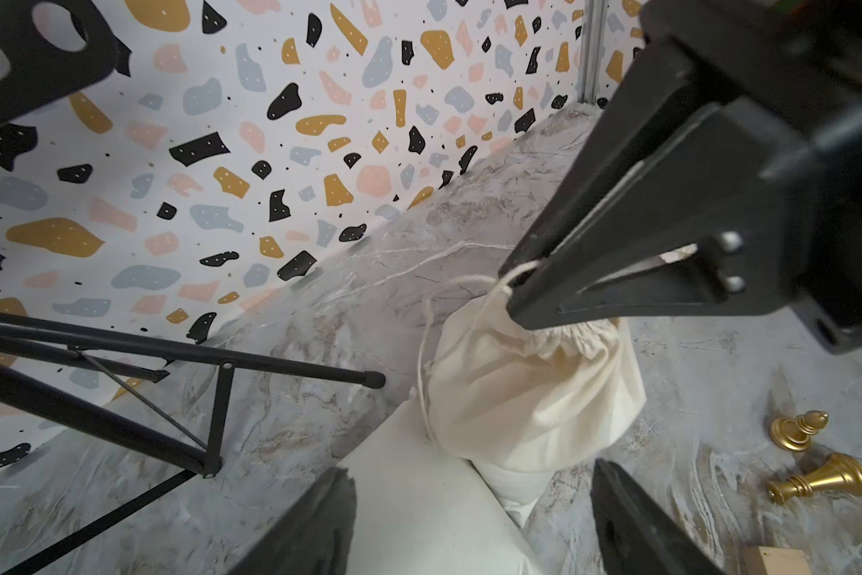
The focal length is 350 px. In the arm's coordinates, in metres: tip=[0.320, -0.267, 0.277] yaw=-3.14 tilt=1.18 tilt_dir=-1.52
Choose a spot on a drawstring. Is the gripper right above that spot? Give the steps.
Drawstring: at (501, 284)
Spot straight below the gripper: (507, 556)
Error right in the image ≈ 0.011 m
Error up in the image ≈ 0.052 m
Image right, in the arm's axes = (cos(yaw), sin(yaw)) = (cos(-3.14), sin(-3.14)) = (-1.000, -0.002)
Image up, in the arm's axes = (-sin(yaw), cos(yaw)) = (0.002, -1.000)
Move = error right * image right + error up * image up = 0.011 * (-1.000, -0.002) + 0.052 * (0.002, -1.000) = (-0.011, -0.052) m
New position = tip + move = (0.320, -0.267) + (-0.011, -0.052) = (0.309, -0.319) m
Length of the move = sqrt((-0.011)^2 + (-0.052)^2) = 0.053 m
Lined up (within 0.02 m)? 0.053 >= 0.02, so no
